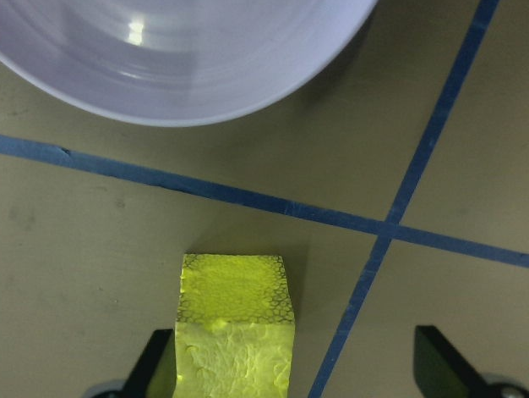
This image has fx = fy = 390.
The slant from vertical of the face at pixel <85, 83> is 38°.
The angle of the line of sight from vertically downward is 24°.
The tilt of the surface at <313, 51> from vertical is 43°.
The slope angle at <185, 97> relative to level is 47°.
